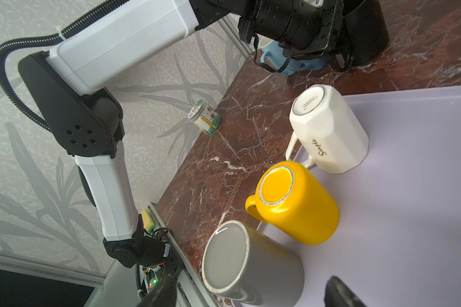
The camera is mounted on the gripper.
1. Which direction should the yellow mug at (292, 203) be nudged, left or right, to bring it sideways toward the black mug at (364, 40) in the picture?
Right.
2. Does a rightward nudge carry the black mug at (364, 40) toward the centre or away from the centre of the image?
Away from the centre.
3. If the rule is 'grab the black mug at (364, 40) unless it is farther from the camera than the yellow mug at (292, 203)', should the black mug at (364, 40) be grabbed?
No.
4. If the items were numbered upward starting from the bottom of the picture, which of the black mug at (364, 40) or the yellow mug at (292, 203) gets the larger number?
The black mug.
